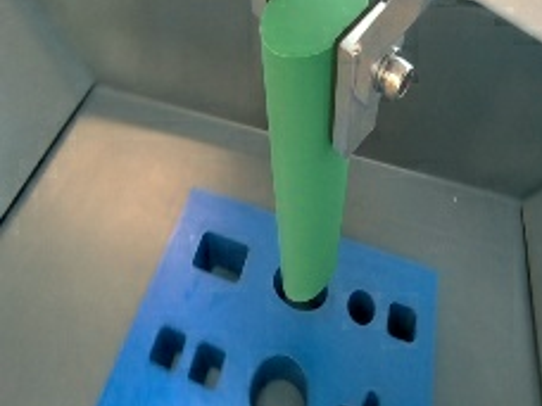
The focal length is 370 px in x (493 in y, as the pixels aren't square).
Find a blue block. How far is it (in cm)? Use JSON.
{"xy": [188, 373], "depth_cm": 27.4}
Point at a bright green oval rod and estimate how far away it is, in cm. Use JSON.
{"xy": [303, 22], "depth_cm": 11.9}
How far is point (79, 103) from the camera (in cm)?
46.8
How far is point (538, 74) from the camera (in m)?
0.35
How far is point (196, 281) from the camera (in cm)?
30.8
